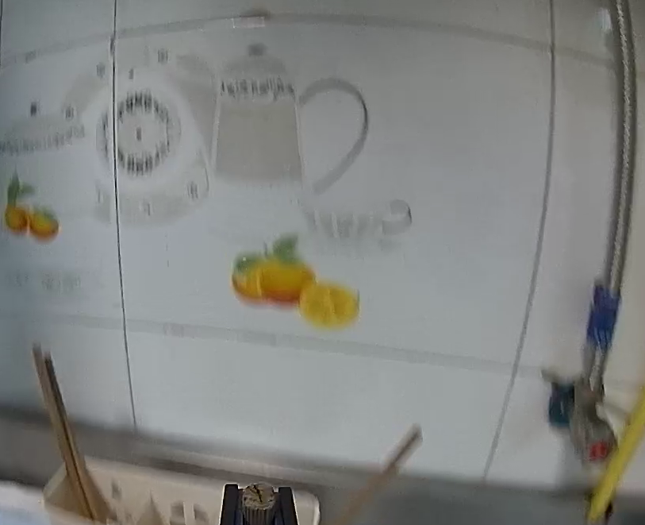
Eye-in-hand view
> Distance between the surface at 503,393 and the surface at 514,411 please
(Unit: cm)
2.0 cm
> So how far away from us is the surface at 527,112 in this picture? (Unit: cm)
32.5 cm
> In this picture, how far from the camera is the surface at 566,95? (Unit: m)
0.317 m
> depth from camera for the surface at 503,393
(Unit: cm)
37.3 cm
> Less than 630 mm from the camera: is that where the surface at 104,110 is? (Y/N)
Y
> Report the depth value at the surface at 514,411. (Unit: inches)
14.7 in
